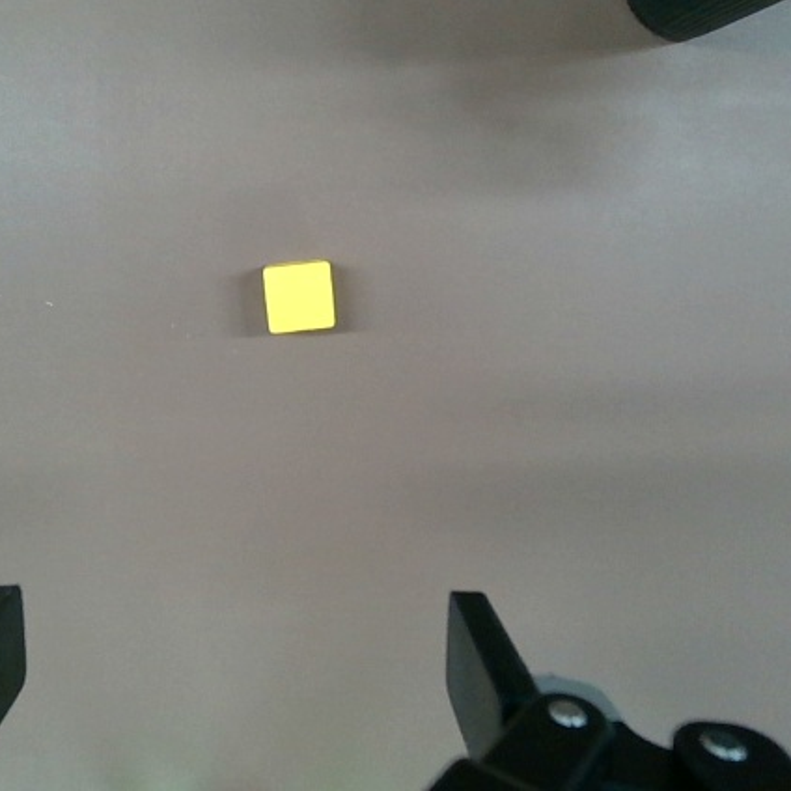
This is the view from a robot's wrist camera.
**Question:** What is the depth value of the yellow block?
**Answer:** About 0.535 m.

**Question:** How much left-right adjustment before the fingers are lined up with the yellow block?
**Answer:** Right 0.021 m.

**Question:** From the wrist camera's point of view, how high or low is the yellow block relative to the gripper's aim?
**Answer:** Up 0.056 m.

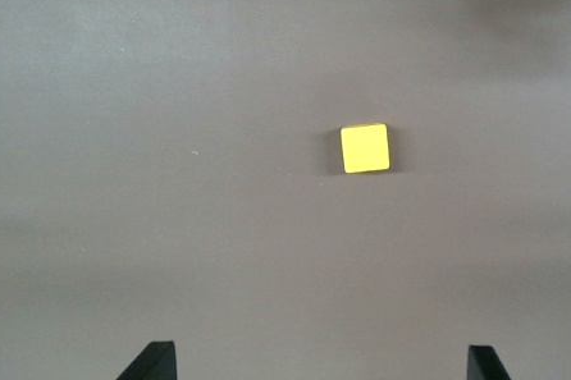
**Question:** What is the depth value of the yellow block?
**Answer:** About 0.542 m.

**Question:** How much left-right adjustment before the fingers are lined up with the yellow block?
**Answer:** Right 0.021 m.

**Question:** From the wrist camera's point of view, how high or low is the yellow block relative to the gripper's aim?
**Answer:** Up 0.045 m.

